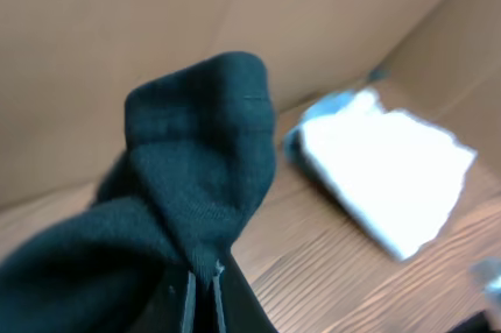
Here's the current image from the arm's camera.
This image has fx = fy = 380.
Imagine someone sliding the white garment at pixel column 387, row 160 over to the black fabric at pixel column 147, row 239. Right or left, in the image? left
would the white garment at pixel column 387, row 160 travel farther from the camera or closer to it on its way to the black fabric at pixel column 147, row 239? closer
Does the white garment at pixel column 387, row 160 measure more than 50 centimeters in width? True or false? false
